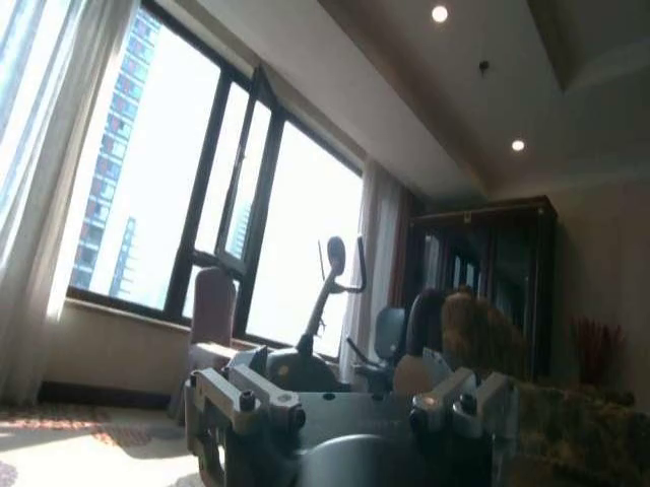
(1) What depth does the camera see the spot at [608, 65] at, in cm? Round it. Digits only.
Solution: 232
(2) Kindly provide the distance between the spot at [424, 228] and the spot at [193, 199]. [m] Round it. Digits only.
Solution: 2.58
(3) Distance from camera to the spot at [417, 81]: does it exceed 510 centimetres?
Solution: no
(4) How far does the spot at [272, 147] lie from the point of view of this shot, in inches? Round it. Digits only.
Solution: 128
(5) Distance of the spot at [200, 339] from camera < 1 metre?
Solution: no
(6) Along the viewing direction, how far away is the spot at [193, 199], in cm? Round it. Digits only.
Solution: 271
